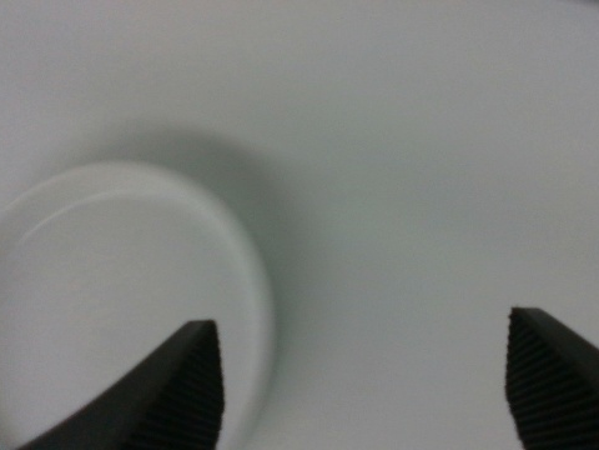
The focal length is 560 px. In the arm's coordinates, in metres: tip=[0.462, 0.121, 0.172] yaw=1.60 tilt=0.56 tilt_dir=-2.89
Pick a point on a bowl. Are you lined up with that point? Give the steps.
Bowl: pixel (99, 300)
Where the gripper would land: (408, 355)
Error right in the image ≈ -0.171 m
Error up in the image ≈ 0.031 m
Image right, in the arm's axes = (cos(yaw), sin(yaw)) = (cos(1.60), sin(1.60)) = (-0.029, 1.000)
Image up, in the arm's axes = (-sin(yaw), cos(yaw)) = (-1.000, -0.029)
Move = error right × image right + error up × image up = -0.171 × (-0.029, 1.000) + 0.031 × (-1.000, -0.029) = (-0.026, -0.172) m
Target = tip + move = (0.462, 0.121) + (-0.026, -0.172) = (0.436, -0.051) m
Length of the move = √((-0.026)² + (-0.172)²) = 0.174 m
Lined up (within 0.02 m)? 0.174 ≥ 0.02, so no
